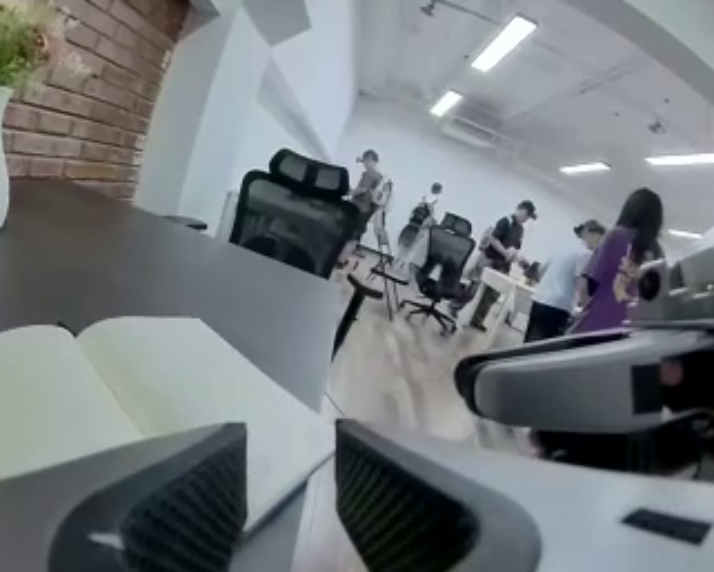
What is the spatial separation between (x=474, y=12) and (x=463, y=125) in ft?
7.110

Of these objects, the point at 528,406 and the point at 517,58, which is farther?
the point at 517,58

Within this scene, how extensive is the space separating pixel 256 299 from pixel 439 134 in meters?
4.996

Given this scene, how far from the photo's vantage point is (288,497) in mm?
205

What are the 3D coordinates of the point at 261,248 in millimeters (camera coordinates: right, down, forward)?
(-382, -152, 1299)

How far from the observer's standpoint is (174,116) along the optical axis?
0.945 m

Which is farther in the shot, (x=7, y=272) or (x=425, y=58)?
(x=425, y=58)

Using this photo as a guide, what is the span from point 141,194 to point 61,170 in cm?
36.8

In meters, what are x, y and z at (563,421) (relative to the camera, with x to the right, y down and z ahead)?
(0.081, 0.052, 0.119)

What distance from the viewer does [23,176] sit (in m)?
0.523

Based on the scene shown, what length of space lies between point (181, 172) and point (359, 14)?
11.166 ft

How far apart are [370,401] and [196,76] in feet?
5.547

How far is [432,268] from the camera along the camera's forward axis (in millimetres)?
3284

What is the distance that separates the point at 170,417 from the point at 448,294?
3238 mm

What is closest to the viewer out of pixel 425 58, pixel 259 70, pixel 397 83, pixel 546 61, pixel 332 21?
pixel 259 70

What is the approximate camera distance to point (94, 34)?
0.550 metres

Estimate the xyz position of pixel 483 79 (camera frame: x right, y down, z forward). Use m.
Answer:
(1.711, -2.599, 3.835)

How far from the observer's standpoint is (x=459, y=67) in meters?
3.777

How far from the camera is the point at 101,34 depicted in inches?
22.41

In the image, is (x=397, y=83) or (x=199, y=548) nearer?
(x=199, y=548)

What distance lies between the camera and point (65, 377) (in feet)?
0.569

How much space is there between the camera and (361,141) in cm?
469.6

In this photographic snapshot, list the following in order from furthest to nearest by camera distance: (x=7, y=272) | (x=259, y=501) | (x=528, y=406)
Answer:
(x=7, y=272) > (x=259, y=501) > (x=528, y=406)
